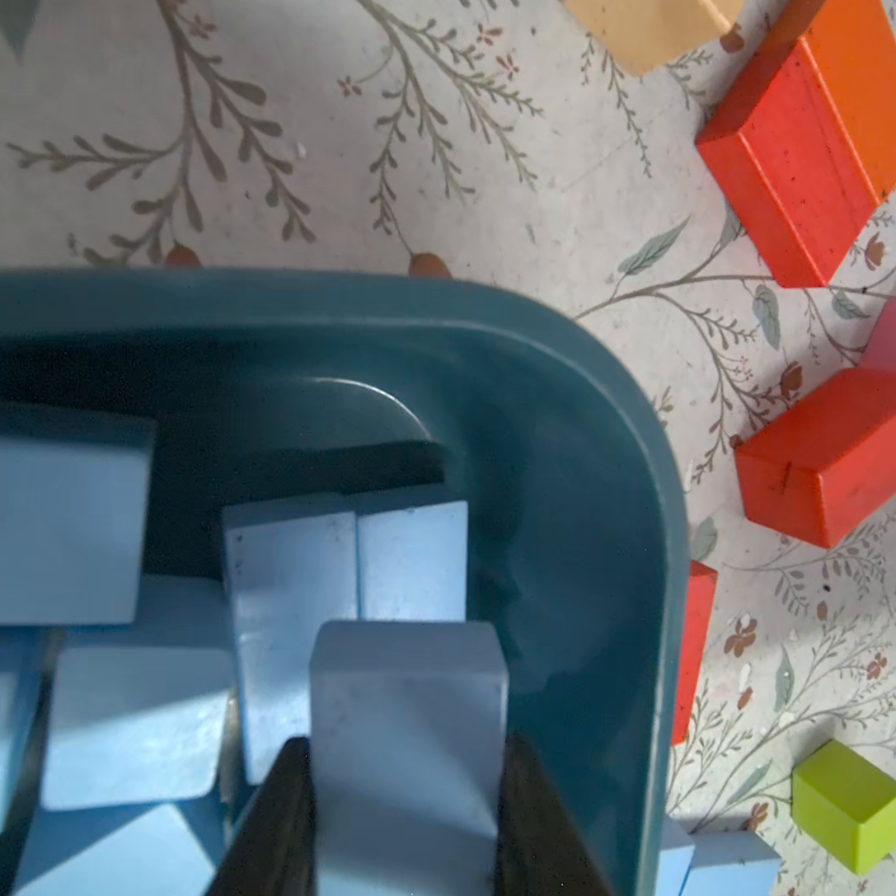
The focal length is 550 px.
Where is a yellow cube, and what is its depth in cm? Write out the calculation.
Pixel: (850, 808)
Edges: (817, 842), (878, 769)
Span in pixels = √((878 − 817)² + (842 − 769)²) = 95 px
Real span ≈ 3.9 cm
Distance from the camera = focal length × real span / span in pixels = 550 × 3.9 / 95 = 22.6 cm
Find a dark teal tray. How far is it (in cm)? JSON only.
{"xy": [306, 382], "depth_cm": 12.5}
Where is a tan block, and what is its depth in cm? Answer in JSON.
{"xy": [652, 7], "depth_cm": 11.9}
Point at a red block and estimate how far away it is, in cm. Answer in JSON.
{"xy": [856, 440], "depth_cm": 17.0}
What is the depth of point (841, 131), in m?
0.149
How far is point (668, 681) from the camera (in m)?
0.098
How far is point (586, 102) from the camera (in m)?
0.135
